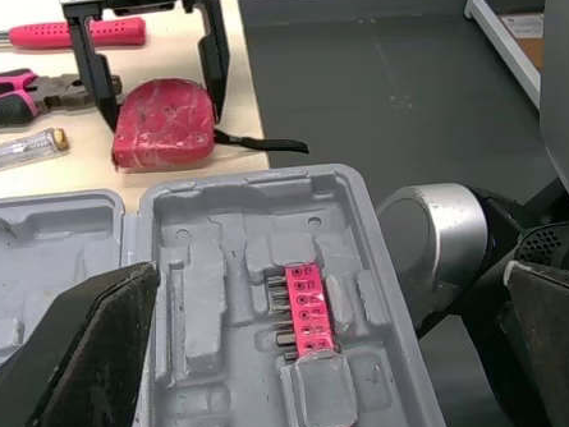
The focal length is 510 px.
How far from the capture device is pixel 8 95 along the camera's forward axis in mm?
331

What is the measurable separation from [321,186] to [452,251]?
4.34 inches

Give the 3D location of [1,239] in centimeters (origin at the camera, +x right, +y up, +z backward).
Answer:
(-15.0, -1.4, -26.5)

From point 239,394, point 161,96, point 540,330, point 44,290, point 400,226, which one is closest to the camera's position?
point 540,330

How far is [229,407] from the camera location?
20.8cm

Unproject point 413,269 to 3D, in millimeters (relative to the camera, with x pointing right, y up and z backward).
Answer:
(88, -38, -341)

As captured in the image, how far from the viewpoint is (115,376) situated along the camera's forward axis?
7.5cm

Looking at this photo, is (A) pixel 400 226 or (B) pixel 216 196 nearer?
(B) pixel 216 196

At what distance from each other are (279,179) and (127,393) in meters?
0.200

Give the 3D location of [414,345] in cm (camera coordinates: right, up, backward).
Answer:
(5.6, -5.7, -21.5)

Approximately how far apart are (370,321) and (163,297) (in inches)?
3.74

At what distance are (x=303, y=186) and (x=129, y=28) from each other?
211 millimetres

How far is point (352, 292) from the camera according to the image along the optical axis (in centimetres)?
23.8

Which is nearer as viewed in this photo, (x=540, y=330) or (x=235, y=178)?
(x=540, y=330)

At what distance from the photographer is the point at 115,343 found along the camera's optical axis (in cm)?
7.6

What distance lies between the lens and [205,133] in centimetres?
29.1

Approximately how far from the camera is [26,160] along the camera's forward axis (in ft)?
1.038

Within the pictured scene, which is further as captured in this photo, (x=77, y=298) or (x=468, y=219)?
(x=468, y=219)

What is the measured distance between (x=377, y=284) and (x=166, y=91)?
0.172 meters

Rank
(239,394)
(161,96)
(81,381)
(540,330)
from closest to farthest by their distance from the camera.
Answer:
(81,381) → (540,330) → (239,394) → (161,96)

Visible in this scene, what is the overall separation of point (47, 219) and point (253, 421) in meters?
0.152

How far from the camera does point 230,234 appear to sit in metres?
0.266

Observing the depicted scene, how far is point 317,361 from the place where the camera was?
208mm
